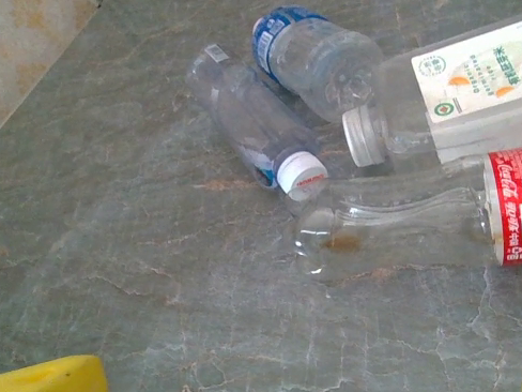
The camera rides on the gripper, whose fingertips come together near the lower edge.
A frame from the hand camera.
In the left-right direction, the red-labelled bottle at (448,226) is displaced from the claw by 3 in to the right.
Aiming the tool tip at the blue-labelled bottle at (309,55) without moving forward requires 0 in to the left and 2 in up.
The approach-axis offset between the TCP and the blue-labelled bottle at (309,55) is 9 in.
Ignoring sideways offset, the red-labelled bottle at (448,226) is ahead of the fingertips along the approach axis by 5 in.
